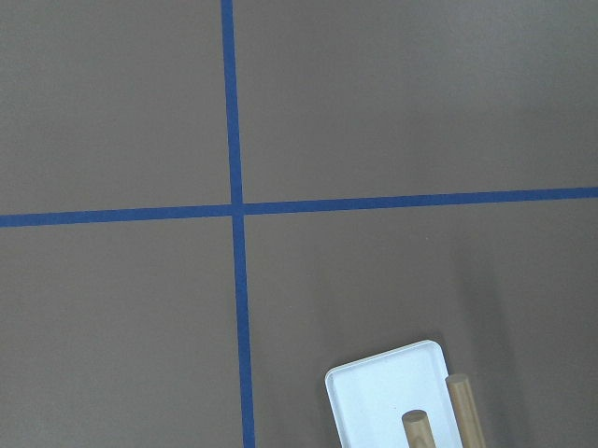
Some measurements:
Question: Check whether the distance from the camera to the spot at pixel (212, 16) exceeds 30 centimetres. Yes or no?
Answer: Yes

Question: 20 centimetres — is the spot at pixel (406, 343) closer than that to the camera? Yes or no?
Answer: No

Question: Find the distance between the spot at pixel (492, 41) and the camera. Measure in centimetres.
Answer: 41 centimetres.

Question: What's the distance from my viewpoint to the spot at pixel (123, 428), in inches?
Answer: Its depth is about 14 inches.

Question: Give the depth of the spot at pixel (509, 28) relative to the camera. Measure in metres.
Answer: Somewhere near 0.41 metres.

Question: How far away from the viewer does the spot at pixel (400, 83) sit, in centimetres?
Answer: That's 40 centimetres.

